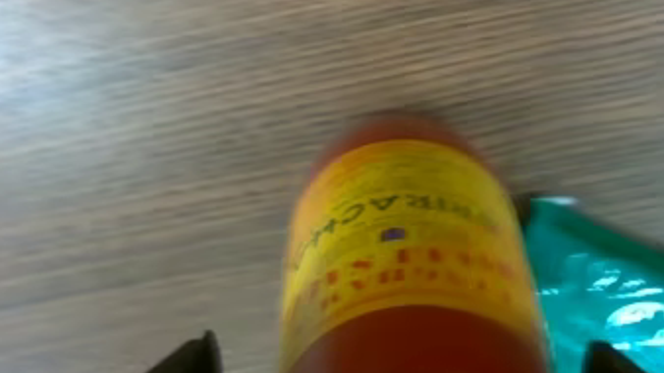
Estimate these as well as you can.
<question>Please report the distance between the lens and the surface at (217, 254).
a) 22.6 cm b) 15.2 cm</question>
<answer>a</answer>
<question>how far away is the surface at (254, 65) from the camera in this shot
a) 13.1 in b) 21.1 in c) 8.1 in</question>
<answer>c</answer>
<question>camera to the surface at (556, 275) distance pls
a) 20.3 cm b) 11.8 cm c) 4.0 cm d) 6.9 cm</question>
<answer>a</answer>
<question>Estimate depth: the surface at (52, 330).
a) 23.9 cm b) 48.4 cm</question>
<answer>a</answer>
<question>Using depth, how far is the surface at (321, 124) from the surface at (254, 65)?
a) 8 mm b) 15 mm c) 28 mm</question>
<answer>c</answer>
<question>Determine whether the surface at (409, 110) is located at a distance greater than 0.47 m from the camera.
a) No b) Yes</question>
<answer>a</answer>
